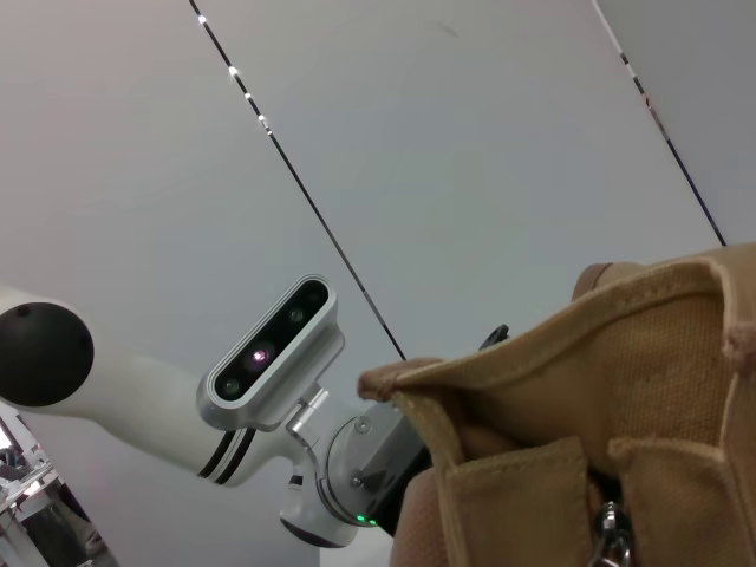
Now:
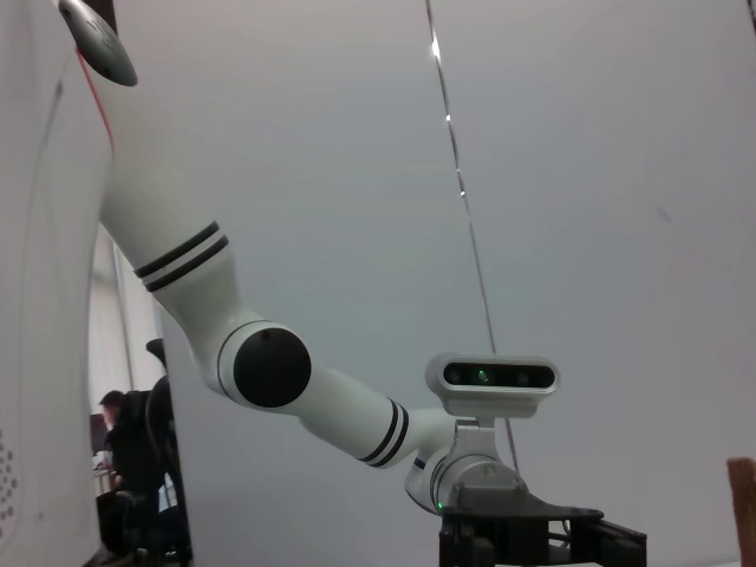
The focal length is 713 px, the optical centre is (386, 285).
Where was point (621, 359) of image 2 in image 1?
[452, 195]
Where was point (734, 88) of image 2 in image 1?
out of view
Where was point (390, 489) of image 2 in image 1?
hidden
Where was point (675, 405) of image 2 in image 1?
[515, 221]
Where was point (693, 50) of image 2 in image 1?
out of view
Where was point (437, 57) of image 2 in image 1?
out of view
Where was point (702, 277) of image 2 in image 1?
[502, 83]
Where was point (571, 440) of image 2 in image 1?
[429, 291]
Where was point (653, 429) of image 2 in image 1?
[503, 251]
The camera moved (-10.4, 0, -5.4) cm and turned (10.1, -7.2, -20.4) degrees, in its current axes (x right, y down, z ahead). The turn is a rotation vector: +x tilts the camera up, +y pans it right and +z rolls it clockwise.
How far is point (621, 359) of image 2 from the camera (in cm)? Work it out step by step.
Match in image 1: (452, 195)
Lens distortion: small
Corrected for the turn = (452, 195) rotated by (-10.1, 7.2, 20.4) degrees = (547, 363)
Disparity in x = 547 - 621 = -74 px
Pixels from centre = 547 - 386 = 161 px
Depth = (focal length * move right - pixels from centre * move ahead) / disparity = (713 * (-10.4) - 161 * (-5.4)) / (-74) = (-7415.2 - (-869.4)) / (-74) = -6545.8 / (-74) = 88.5 cm
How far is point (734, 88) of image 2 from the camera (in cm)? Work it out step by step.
Match in image 1: out of view, so can't triangulate
Depth by eye ~ 93.1 cm
